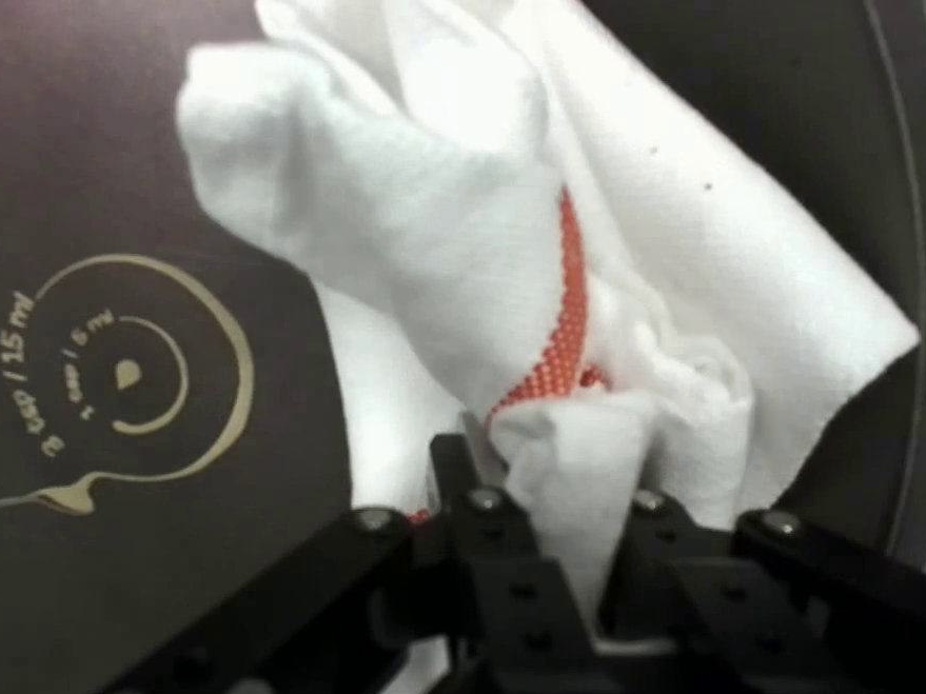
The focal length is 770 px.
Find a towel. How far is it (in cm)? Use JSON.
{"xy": [582, 282], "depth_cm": 14.6}
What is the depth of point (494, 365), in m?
0.15
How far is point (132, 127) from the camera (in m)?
0.17
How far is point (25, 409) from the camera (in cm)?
18.8
